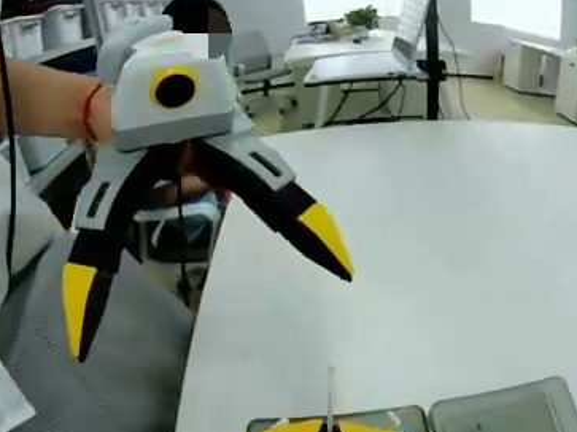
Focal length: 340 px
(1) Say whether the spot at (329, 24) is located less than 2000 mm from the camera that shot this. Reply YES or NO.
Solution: NO.
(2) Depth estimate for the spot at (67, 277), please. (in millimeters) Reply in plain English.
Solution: The spot at (67, 277) lies at roughly 149 mm from the camera.
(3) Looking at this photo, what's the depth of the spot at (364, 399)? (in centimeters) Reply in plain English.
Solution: In camera coordinates, the spot at (364, 399) has a depth of 22.5 cm.
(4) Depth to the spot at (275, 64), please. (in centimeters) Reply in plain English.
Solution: Along the camera's viewing axis, the spot at (275, 64) is 379.2 cm out.
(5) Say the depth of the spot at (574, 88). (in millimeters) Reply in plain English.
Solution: In camera coordinates, the spot at (574, 88) has a depth of 2377 mm.
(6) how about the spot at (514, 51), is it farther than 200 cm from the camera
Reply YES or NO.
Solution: YES.
